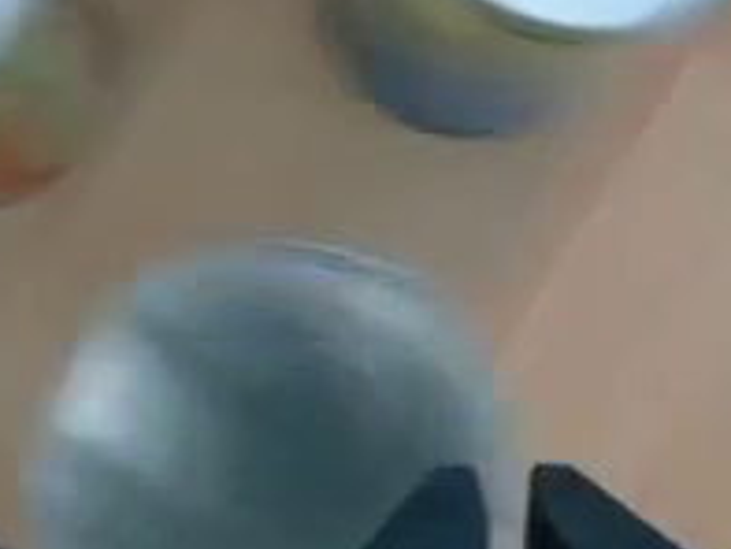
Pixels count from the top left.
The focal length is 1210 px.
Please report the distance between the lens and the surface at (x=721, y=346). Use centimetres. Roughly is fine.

Maybe 44 cm.

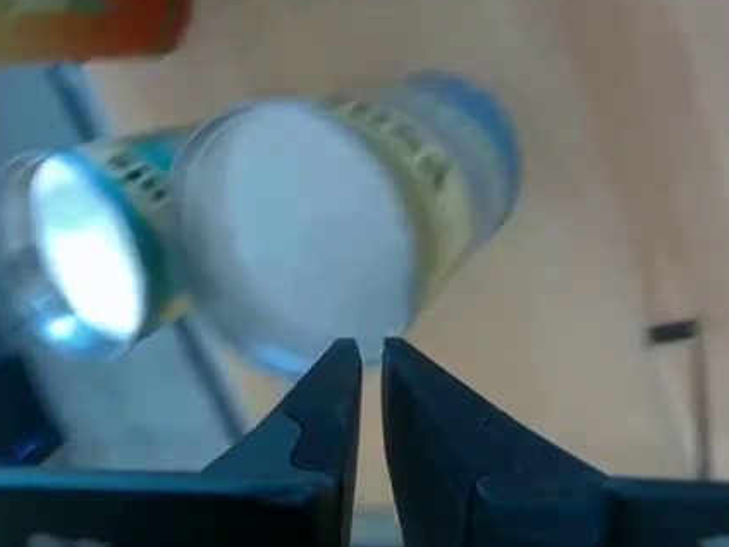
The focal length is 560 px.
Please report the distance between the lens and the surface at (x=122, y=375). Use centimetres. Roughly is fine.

Maybe 197 cm.

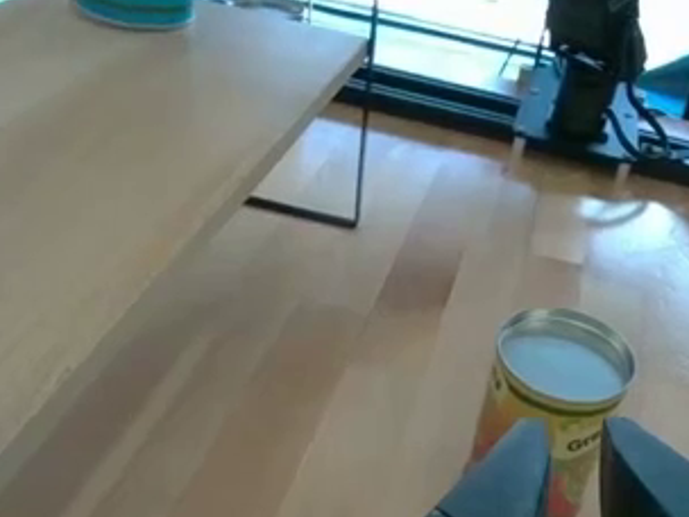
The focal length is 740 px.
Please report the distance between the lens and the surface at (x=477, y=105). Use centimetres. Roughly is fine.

Maybe 78 cm.

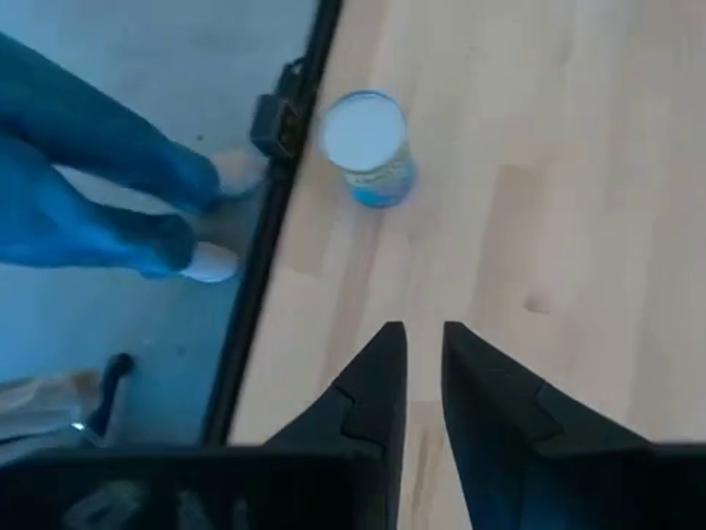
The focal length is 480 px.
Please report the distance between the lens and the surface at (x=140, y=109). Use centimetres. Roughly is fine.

Maybe 158 cm.

